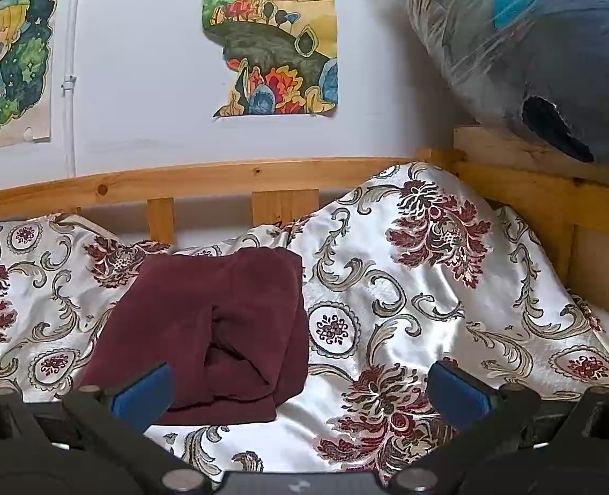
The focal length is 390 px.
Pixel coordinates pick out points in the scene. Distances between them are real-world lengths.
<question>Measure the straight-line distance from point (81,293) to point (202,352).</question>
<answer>34.2 cm</answer>
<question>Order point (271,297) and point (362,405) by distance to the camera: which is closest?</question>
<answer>point (362,405)</answer>
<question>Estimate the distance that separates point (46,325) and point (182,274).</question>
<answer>22.1 cm</answer>
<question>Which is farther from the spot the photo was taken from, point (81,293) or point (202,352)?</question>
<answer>point (81,293)</answer>
